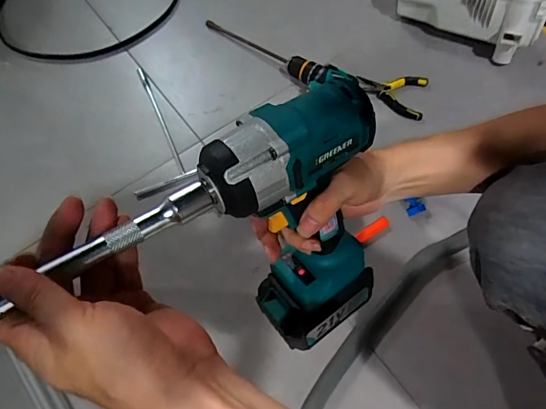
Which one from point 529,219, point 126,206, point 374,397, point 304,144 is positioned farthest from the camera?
point 126,206

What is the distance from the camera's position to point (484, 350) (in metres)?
0.62

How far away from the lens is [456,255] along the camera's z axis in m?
0.66

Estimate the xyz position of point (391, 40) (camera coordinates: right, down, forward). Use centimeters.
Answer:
(26.6, -36.9, 88.3)

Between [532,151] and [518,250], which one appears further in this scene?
[532,151]

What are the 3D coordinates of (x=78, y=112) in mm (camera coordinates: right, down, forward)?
(-377, -180, 810)

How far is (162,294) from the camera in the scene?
2.211 feet

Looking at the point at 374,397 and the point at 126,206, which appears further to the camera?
the point at 126,206

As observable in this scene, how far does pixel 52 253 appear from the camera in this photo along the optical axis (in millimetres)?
241

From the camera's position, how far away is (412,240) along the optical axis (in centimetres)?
67.8

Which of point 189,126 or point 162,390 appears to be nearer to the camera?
point 162,390

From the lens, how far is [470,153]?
35.7 cm

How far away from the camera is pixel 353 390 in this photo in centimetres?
59.3

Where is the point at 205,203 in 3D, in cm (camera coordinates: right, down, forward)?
(-4.4, -0.1, 26.3)

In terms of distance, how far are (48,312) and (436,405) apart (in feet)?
1.87

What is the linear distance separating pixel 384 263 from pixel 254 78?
0.46m

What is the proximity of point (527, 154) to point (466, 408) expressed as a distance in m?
0.41

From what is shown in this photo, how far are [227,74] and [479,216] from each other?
0.64 m

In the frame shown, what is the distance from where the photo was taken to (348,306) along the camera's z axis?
1.352ft

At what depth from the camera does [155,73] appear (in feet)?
2.78

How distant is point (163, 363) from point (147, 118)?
0.68 metres

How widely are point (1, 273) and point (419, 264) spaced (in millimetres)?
591

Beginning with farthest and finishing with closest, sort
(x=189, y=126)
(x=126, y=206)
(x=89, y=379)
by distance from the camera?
1. (x=189, y=126)
2. (x=126, y=206)
3. (x=89, y=379)
